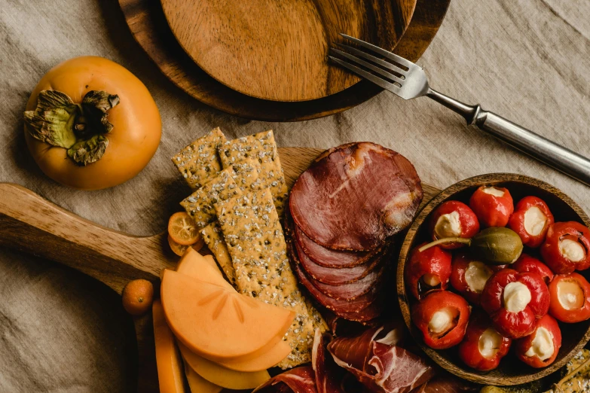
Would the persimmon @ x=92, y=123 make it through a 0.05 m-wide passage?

Nope

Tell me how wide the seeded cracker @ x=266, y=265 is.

Roughly 0.03 m.

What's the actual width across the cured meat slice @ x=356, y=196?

Around 0.07 m across.

